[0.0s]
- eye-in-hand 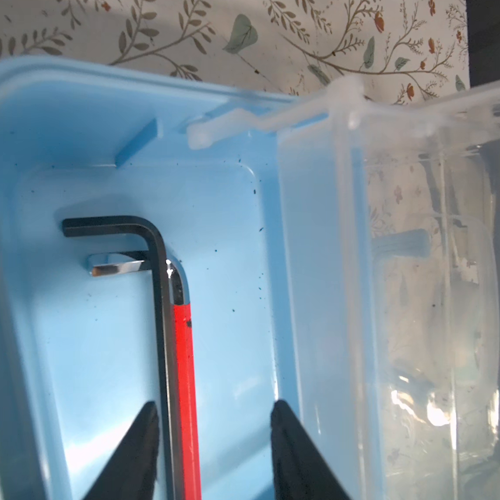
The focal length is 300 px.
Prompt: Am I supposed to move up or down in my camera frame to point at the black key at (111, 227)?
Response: Up

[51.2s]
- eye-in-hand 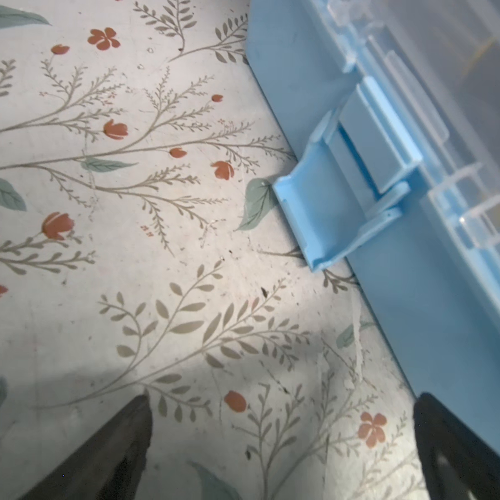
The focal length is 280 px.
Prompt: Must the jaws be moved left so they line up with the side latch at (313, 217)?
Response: No

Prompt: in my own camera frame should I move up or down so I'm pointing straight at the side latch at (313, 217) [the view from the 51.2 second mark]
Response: Up

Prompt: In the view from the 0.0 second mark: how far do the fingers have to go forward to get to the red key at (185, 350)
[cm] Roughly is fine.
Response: 6 cm

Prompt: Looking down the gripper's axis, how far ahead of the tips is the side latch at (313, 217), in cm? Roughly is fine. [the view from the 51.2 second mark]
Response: 7 cm

